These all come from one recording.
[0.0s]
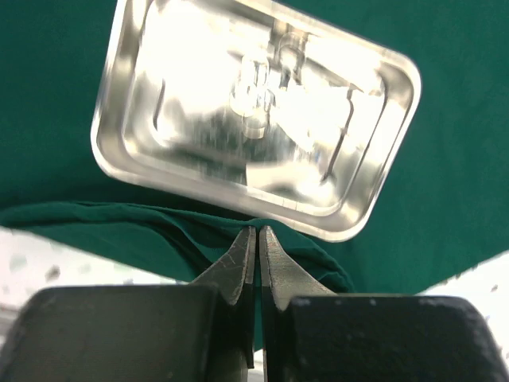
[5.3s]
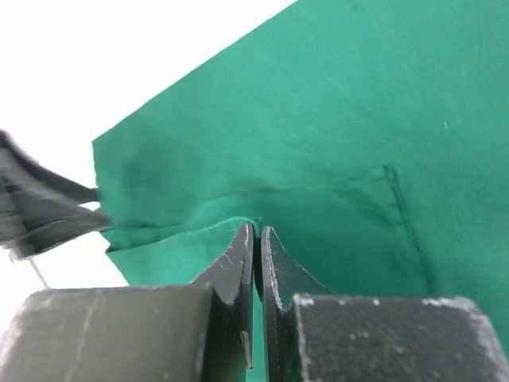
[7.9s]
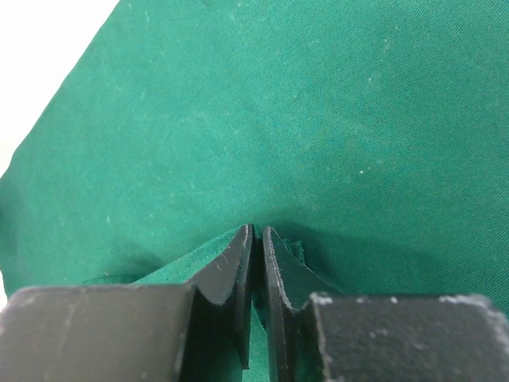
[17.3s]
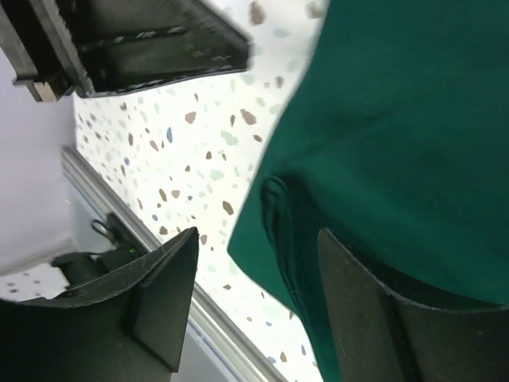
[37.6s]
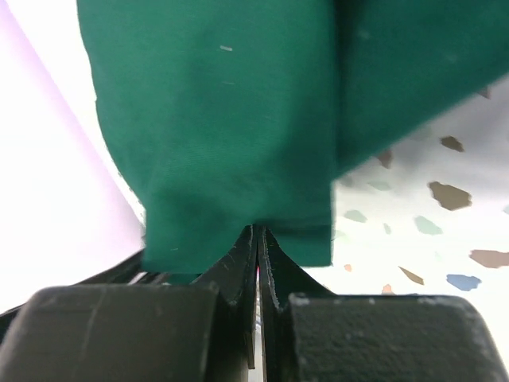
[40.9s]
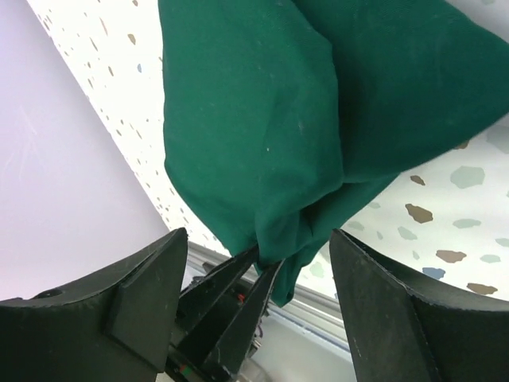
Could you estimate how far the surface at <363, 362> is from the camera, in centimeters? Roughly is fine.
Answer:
From the lens, the surface at <363, 362> is about 10 cm away.
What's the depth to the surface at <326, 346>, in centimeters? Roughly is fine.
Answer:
The surface at <326, 346> has a depth from the camera of 47 cm.
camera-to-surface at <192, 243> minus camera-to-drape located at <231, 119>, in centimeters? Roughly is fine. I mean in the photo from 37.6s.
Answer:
The difference in camera distance, the surface at <192, 243> minus the drape located at <231, 119>, is 4 cm.
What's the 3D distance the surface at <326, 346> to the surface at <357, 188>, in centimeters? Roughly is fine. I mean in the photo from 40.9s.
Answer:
The direct distance between the surface at <326, 346> and the surface at <357, 188> works out to 37 cm.
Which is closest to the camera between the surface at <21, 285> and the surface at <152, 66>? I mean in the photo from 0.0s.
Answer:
For the surface at <21, 285> versus the surface at <152, 66>, closer to the camera is the surface at <152, 66>.
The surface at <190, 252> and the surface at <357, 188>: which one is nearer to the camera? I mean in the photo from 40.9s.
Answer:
The nearer to the camera, of the surface at <190, 252> and the surface at <357, 188>, is the surface at <357, 188>.
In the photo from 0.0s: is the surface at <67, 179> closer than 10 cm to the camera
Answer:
No
